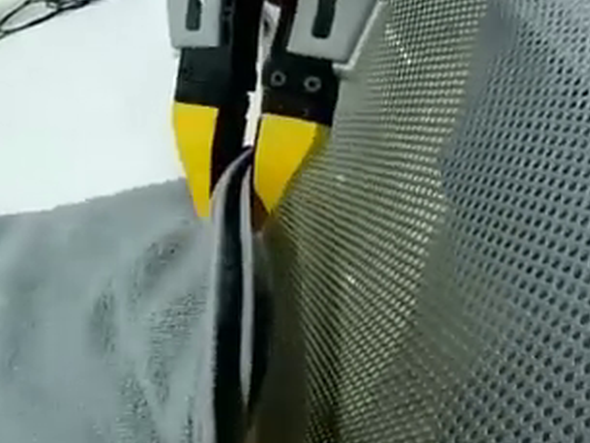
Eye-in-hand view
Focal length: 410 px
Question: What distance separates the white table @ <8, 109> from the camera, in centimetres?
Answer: 32.5 centimetres

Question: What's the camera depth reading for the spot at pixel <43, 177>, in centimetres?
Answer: 25.5 centimetres

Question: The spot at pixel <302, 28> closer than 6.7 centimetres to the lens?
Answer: nope

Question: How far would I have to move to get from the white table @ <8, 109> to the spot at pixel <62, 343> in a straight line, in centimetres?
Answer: 29.2 centimetres

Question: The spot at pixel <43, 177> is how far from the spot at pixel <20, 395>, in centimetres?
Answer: 16.7 centimetres

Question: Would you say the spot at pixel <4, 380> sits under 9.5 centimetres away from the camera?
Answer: nope

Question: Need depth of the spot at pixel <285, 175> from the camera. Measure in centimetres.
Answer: 14.5 centimetres

